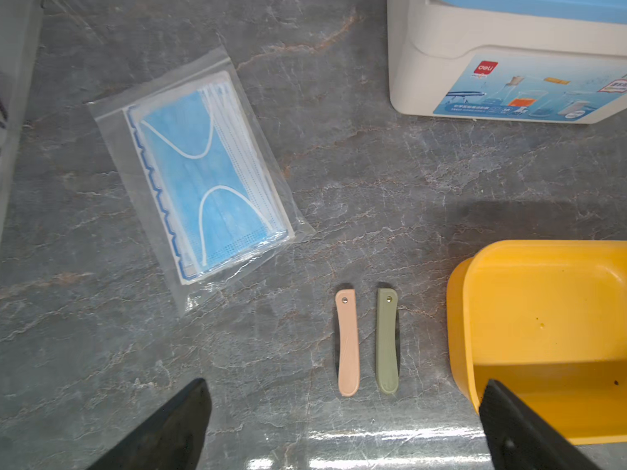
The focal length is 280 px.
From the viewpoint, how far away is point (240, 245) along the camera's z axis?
12.02 inches

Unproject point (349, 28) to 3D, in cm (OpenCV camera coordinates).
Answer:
(4.7, -24.7, 35.5)

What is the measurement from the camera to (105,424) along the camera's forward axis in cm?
28.6

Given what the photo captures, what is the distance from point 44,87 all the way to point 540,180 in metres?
0.58

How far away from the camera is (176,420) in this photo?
8.5cm

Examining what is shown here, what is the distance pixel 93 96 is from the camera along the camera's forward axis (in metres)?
0.34

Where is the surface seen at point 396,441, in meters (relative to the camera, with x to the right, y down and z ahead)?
(0.085, 0.199, 0.277)

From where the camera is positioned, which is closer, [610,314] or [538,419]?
[538,419]

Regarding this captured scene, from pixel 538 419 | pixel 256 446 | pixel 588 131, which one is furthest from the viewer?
pixel 588 131

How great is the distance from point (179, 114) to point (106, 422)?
30.0 centimetres

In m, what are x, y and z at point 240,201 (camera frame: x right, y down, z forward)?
(-0.077, -0.034, 0.310)

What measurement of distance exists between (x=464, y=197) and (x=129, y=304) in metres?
0.38

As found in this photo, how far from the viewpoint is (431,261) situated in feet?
1.00

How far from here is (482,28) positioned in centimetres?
19.9

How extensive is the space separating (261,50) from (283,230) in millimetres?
211

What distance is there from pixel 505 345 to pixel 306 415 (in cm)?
22.4

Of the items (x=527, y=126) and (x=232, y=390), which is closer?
(x=232, y=390)

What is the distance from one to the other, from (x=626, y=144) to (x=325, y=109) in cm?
39.3

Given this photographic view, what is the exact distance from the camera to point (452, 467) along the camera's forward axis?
271mm

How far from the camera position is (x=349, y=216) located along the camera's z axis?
12.37 inches

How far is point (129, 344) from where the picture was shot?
297mm

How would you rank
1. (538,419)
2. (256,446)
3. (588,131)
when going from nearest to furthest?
(538,419) < (256,446) < (588,131)

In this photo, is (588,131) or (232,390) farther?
(588,131)
